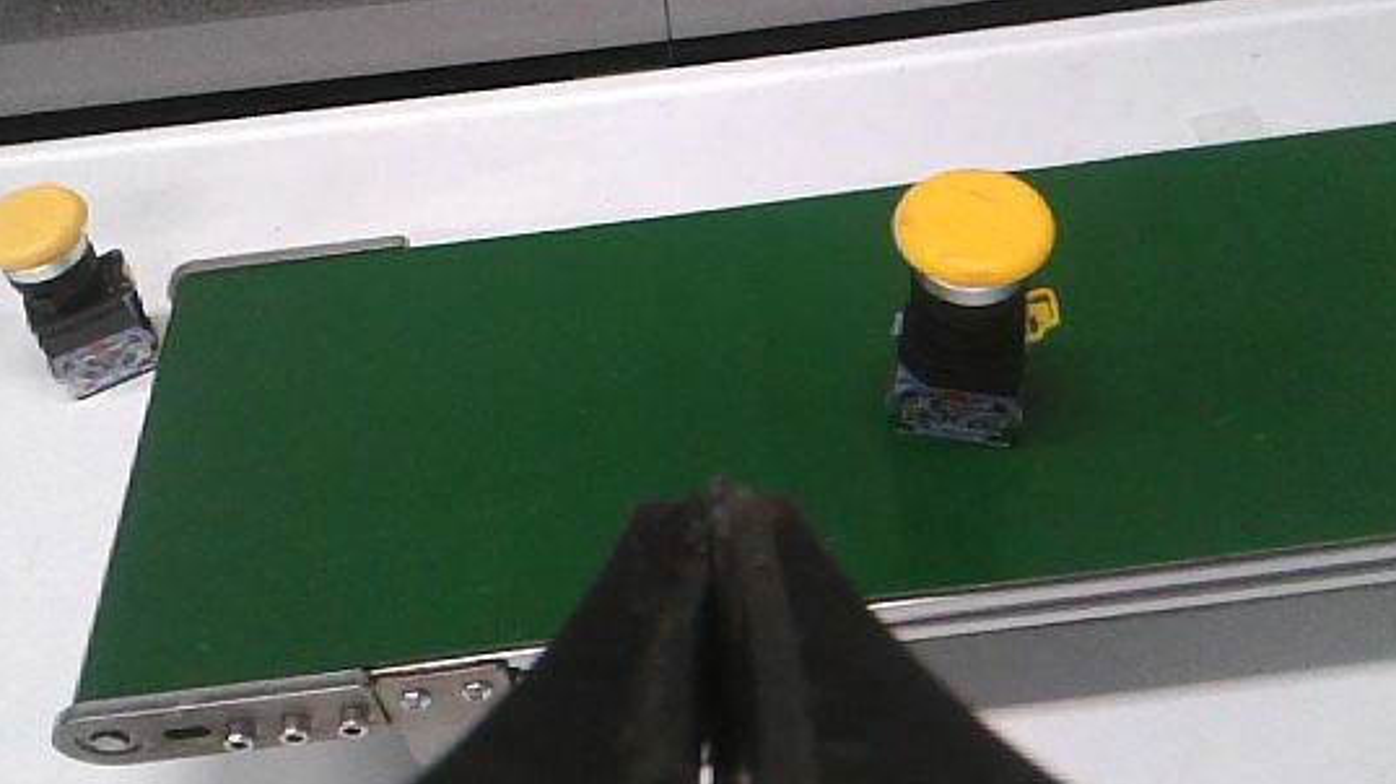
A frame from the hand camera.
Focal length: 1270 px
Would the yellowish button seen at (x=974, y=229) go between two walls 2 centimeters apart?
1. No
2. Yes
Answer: 1
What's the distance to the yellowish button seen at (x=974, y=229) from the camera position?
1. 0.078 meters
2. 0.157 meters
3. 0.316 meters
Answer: 3
